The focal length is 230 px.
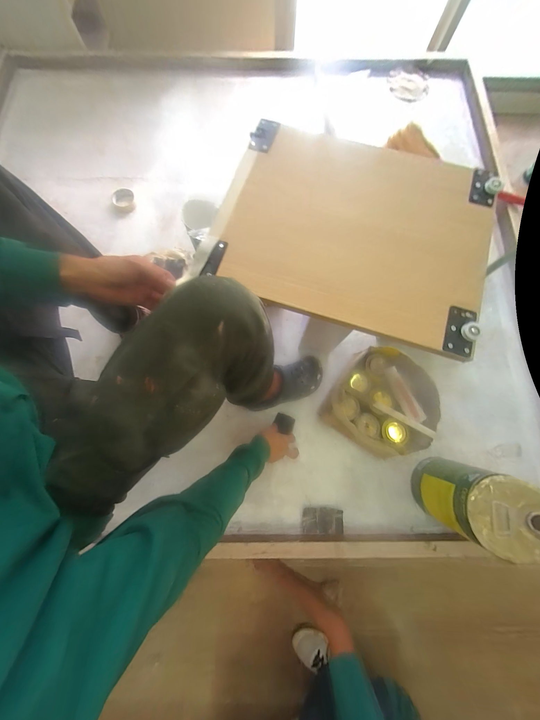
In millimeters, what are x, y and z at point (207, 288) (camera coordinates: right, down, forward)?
(-69, -78, 255)

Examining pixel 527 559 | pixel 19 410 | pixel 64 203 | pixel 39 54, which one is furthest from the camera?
pixel 39 54

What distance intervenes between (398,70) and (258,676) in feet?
8.414

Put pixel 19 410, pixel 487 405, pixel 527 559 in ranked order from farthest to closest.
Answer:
pixel 487 405
pixel 527 559
pixel 19 410

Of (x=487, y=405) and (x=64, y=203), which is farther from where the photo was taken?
(x=64, y=203)

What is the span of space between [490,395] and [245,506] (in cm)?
83.3

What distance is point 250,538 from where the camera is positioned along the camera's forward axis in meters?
0.618

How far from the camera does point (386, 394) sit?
63.7 centimetres

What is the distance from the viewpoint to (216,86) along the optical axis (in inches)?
41.98

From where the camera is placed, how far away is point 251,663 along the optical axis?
0.838 m

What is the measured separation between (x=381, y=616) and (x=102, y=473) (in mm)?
1243

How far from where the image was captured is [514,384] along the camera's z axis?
29.42 inches

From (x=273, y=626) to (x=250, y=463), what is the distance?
0.879 meters

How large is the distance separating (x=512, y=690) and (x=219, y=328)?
1698mm

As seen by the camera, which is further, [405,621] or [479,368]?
[405,621]

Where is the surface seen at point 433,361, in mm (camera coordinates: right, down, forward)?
(536, 6, 763)

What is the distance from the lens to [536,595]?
0.866 metres

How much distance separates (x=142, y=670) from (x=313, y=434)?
109.9 centimetres

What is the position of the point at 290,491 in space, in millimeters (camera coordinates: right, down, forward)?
(59, 372, 656)

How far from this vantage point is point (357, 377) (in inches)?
25.21

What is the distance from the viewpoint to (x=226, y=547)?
0.596 m

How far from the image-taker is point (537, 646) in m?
0.911

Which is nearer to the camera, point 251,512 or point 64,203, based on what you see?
point 251,512
